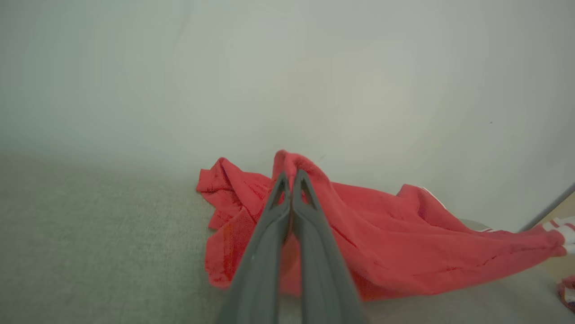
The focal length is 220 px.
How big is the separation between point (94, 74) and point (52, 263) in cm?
23.3

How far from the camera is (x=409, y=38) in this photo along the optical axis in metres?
0.333

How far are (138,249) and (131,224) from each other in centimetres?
2.8

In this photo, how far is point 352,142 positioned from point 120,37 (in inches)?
14.46

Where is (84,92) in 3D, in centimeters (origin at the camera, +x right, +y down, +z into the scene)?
(-25.1, -9.7, 25.4)

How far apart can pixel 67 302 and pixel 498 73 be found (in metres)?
0.692

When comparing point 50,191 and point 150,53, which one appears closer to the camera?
point 50,191

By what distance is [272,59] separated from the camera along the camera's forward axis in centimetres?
29.6

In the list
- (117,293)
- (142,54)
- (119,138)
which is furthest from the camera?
(119,138)

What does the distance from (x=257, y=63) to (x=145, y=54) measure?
5.36 inches

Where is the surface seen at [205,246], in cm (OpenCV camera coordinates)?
(-7.0, 6.2, 18.0)

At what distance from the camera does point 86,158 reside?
29.1 centimetres

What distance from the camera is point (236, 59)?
283 mm

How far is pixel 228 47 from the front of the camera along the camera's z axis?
0.900ft

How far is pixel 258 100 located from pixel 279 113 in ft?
0.123

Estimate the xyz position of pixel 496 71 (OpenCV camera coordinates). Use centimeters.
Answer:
(42.1, -20.4, 42.1)

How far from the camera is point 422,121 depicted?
424 mm

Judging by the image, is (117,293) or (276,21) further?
(276,21)

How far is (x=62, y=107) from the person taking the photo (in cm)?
25.4

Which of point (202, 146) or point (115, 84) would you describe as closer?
point (115, 84)

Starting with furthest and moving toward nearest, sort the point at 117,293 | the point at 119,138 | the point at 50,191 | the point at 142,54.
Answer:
the point at 119,138
the point at 142,54
the point at 50,191
the point at 117,293

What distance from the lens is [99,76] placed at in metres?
0.251

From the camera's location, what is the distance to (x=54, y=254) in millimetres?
125
